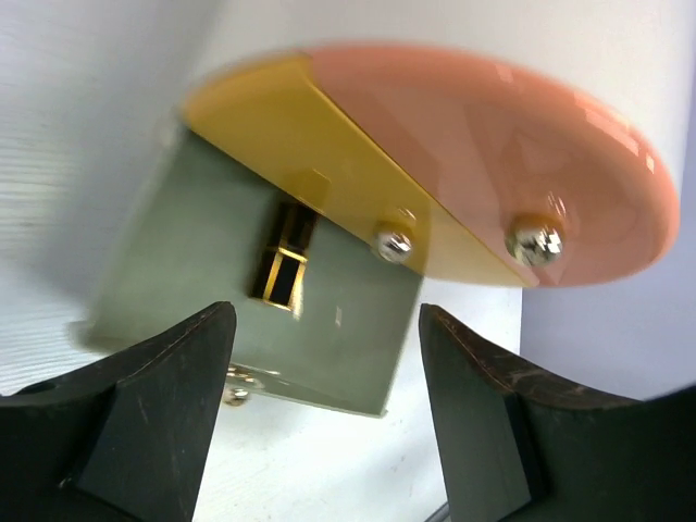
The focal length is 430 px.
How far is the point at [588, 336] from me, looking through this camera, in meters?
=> About 0.710 meters.
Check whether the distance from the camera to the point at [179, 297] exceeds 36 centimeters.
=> No.
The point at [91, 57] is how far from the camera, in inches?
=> About 9.3 inches.
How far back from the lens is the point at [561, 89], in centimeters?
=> About 11.5 centimeters.
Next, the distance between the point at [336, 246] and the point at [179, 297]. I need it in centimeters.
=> About 12.1 centimeters.
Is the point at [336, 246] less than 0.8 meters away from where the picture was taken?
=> Yes.
